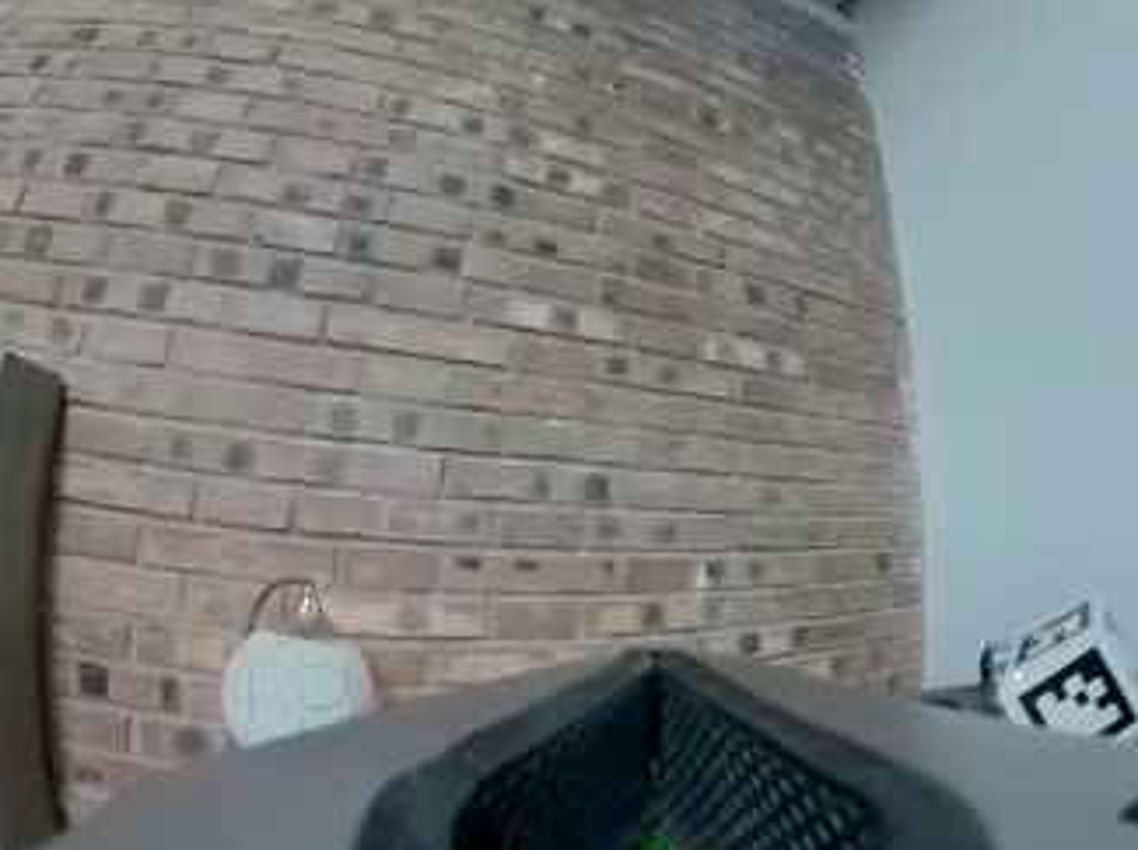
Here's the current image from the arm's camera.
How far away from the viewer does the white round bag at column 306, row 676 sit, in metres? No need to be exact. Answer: 0.36 metres.
